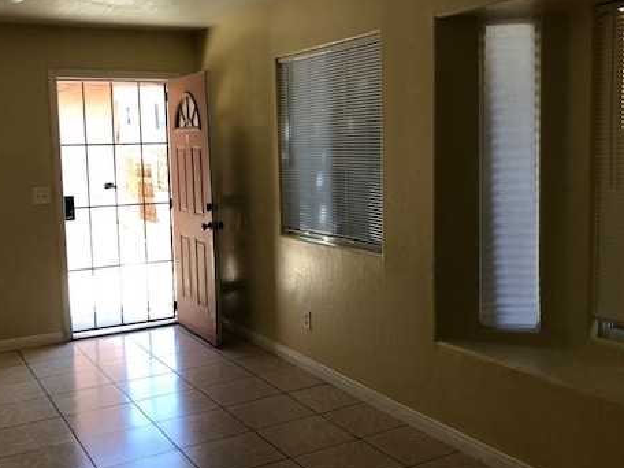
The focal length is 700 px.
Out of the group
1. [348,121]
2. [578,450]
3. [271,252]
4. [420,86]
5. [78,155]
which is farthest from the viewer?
[78,155]

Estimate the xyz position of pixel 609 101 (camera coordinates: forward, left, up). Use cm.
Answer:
(281, -120, 53)

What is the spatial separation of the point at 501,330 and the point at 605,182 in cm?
85

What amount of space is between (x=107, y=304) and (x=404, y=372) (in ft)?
12.3

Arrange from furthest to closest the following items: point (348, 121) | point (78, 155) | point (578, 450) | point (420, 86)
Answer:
point (78, 155)
point (348, 121)
point (420, 86)
point (578, 450)

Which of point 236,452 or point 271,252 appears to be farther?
point 271,252

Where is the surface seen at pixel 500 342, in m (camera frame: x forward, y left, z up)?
(3.24, -0.87, -0.51)

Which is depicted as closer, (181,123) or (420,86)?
(420,86)

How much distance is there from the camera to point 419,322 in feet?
11.2

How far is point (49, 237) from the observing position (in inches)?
204

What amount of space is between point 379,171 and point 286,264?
1.16m

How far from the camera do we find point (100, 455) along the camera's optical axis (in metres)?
3.30

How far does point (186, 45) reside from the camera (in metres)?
5.63

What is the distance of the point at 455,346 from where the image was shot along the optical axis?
3211 mm

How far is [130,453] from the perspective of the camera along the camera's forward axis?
10.8 feet

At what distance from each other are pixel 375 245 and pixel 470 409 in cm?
104

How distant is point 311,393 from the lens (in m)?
4.04

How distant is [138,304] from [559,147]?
14.8ft

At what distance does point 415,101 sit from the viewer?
10.8 feet

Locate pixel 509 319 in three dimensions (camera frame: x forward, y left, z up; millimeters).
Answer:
(3282, -930, -402)

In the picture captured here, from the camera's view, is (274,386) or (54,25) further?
(54,25)

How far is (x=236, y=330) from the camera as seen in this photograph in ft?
17.6

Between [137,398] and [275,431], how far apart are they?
985 mm
